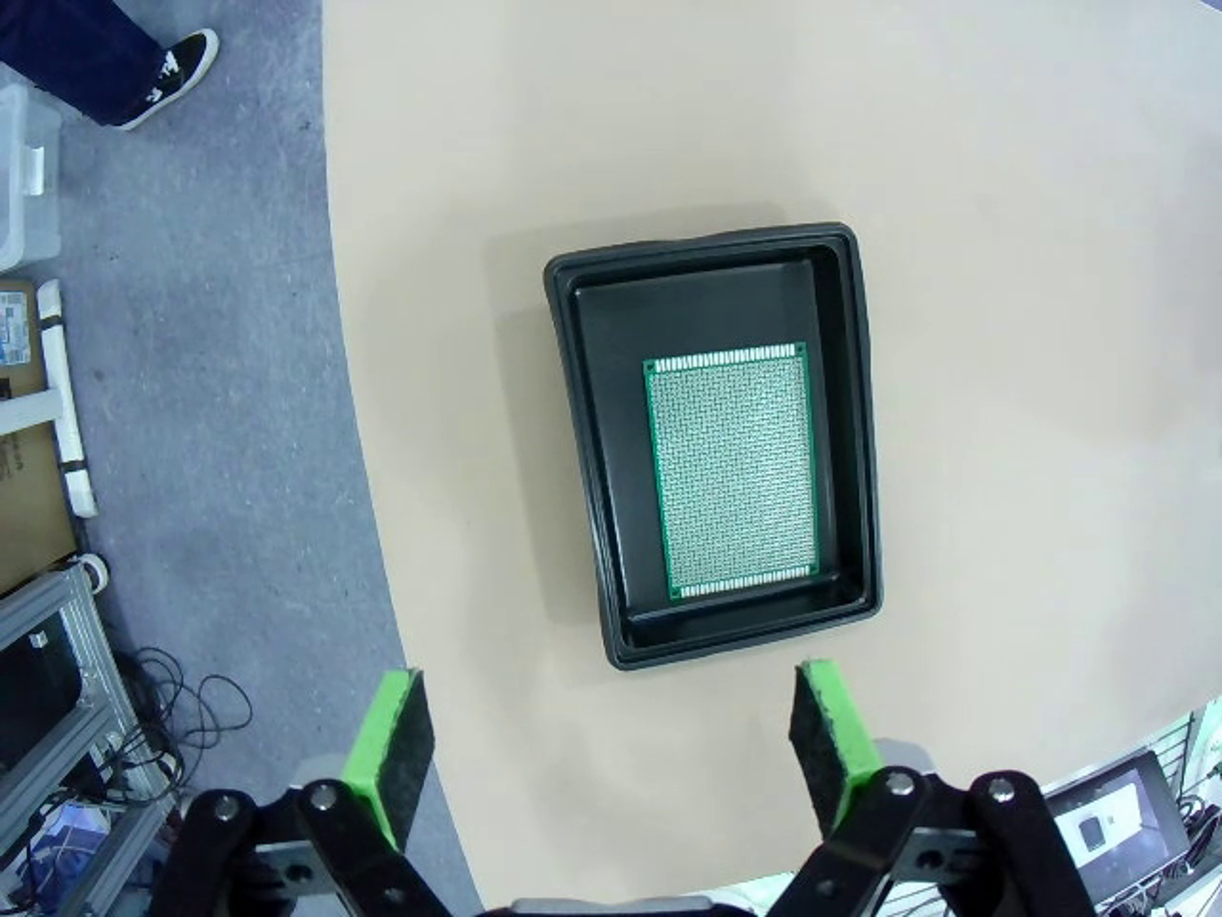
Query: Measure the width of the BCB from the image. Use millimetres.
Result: 77mm
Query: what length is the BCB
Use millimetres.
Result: 117mm
